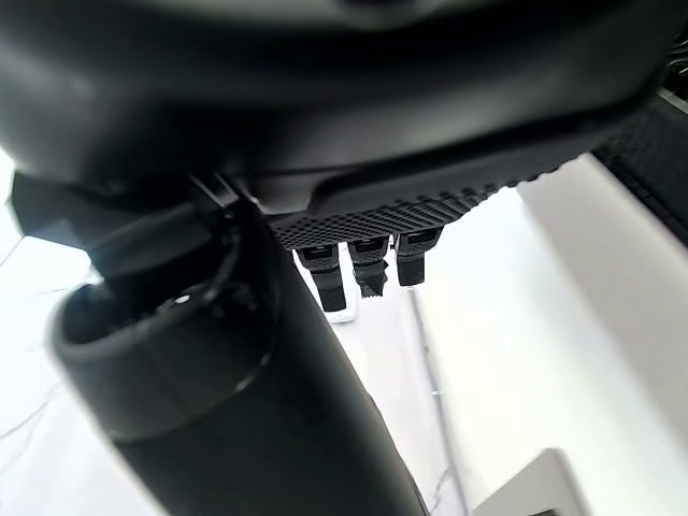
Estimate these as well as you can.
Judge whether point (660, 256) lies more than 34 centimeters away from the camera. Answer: nope
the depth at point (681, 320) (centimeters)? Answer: 15.5
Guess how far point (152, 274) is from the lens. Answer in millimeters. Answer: 57
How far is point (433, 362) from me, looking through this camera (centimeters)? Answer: 60.9
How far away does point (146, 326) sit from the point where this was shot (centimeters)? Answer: 5.1
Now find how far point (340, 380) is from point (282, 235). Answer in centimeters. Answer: 4.7
